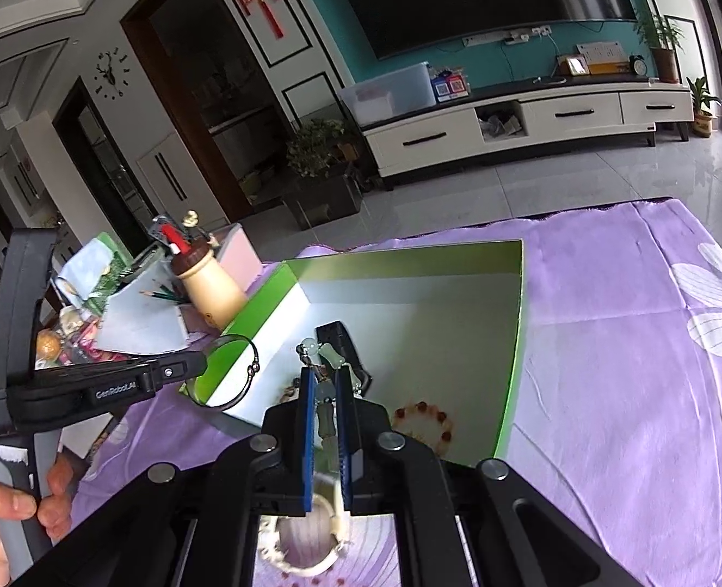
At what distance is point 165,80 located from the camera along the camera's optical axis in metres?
1.95

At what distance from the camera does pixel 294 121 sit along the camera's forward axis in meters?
1.95

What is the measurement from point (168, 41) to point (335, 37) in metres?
2.46

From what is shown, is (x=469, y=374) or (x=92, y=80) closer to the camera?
(x=469, y=374)

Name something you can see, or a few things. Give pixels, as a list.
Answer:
- pale green bead chain (319, 352)
- white bracelet (305, 548)
- bangle (253, 369)

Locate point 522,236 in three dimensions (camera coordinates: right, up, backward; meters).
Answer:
(0.206, 0.071, -0.386)

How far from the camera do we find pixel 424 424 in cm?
24.7

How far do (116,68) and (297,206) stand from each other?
7.292ft

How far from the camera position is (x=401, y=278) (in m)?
0.35

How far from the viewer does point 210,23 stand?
2.48 metres

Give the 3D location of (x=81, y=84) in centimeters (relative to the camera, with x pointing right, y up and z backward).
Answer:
(-261.7, 205.2, -187.6)

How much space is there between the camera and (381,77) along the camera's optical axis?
4.640 ft

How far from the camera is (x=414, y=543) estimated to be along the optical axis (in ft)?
0.15

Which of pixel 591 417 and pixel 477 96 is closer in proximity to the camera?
pixel 591 417

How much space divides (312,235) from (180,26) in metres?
3.09

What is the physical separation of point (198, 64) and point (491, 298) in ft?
13.99

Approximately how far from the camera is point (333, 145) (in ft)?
5.98

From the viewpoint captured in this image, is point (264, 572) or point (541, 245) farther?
point (541, 245)
